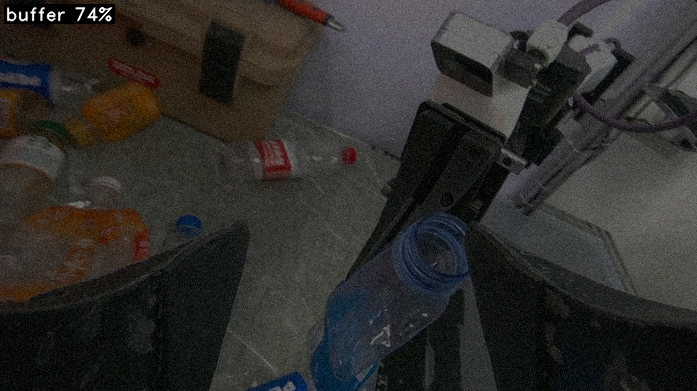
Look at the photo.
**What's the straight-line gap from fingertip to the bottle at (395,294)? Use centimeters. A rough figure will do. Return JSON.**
{"value_cm": 4}

